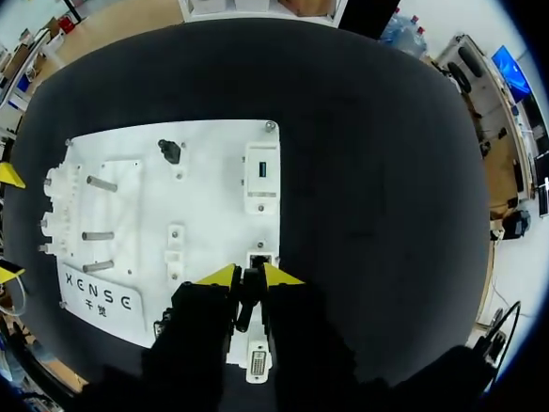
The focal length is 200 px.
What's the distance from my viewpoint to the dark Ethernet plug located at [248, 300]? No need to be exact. Roughly 0.09 m.
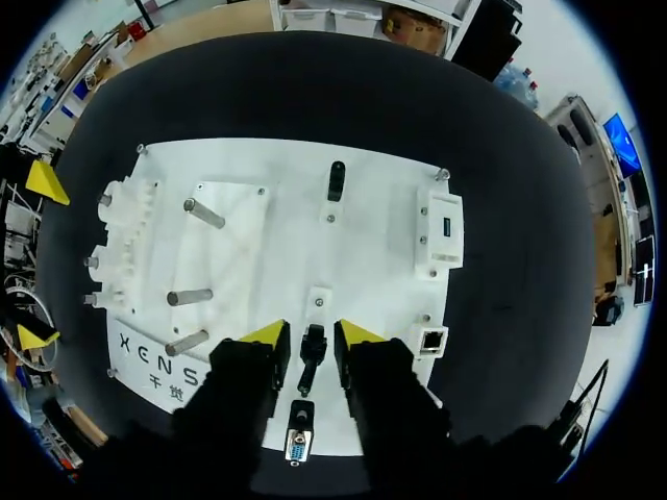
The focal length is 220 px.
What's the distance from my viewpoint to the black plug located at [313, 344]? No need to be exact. Roughly 0.10 m.
